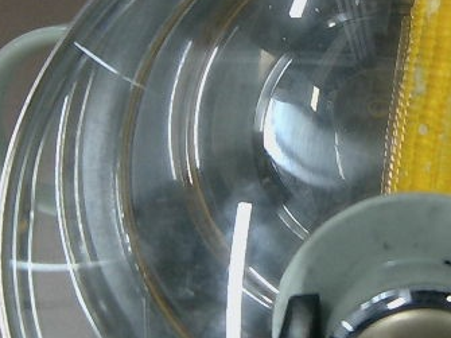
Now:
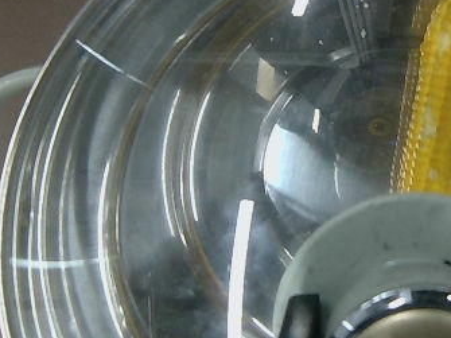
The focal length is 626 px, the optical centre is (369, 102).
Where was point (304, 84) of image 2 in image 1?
[303, 49]
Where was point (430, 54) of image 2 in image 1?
[419, 17]
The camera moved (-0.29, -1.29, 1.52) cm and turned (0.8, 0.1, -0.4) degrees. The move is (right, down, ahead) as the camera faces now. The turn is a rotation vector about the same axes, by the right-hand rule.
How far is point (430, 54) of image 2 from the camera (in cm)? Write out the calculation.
In image 1: (419, 17)
Lens distortion: small
With the camera's turn undone = (419, 17) rotated by (-0.8, -0.1, 0.4) degrees = (418, 26)
Disparity in y = 26 - 54 = -28 px
Pixels from centre = 26 - 102 = -76 px
Depth = (focal length * move down - pixels from centre * move ahead) / disparity = (626 * (-1.29) - (-76) * 1.52) / (-28) = (-807.54 - (-115.52)) / (-28) = -692.02 / (-28) = 24.7 cm
